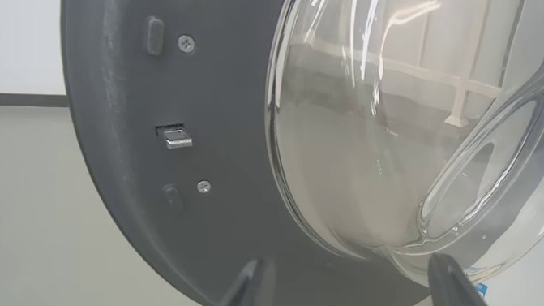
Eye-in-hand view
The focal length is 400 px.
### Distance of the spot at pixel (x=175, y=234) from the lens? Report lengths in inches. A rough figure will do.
About 10 in from the camera.

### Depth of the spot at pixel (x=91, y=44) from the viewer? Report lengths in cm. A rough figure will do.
23 cm from the camera.

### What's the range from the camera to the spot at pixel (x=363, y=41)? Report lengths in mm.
Approximately 243 mm.

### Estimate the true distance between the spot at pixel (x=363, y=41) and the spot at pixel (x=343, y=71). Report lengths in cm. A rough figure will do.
The distance is about 2 cm.

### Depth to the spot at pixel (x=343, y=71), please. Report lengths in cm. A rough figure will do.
Close to 25 cm.

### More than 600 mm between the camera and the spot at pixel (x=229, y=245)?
Nope.

